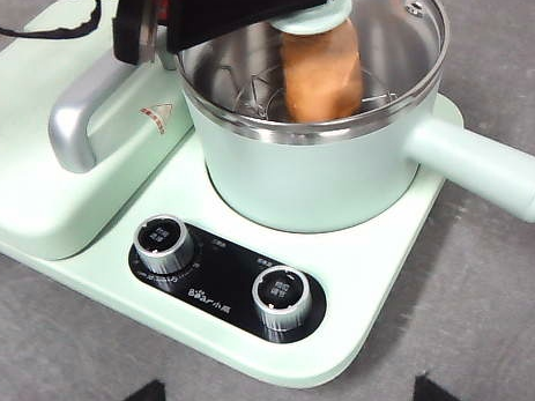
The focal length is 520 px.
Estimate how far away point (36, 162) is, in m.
0.346
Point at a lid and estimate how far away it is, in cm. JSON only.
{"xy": [399, 42], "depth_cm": 33.8}
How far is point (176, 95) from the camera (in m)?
0.374
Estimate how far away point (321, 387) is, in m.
0.342
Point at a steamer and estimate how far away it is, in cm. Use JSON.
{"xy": [311, 169], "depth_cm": 28.8}
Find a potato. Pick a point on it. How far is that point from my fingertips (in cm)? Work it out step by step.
Where the fingertips would meet: at (290, 396), depth: about 12.3 cm
Potato: at (320, 67), depth: about 29.8 cm
Forward = object depth - fingertip depth = 29.8 - 12.3 = 17.5 cm
Right of the fingertips: about 1.9 cm
Down from the fingertips: about -14.6 cm
Straight-line distance = sqrt(forward^2 + right^2 + down^2) = sqrt(17.5^2 + 1.9^2 + (-14.6)^2) = 22.9 cm
